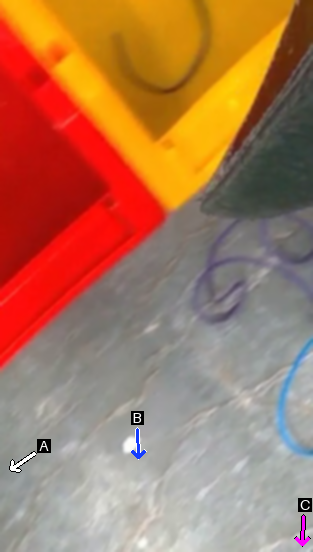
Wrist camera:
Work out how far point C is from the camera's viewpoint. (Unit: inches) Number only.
11.8
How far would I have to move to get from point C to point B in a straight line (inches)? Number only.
3.5
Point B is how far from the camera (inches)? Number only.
12.1
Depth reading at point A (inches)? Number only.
12.3
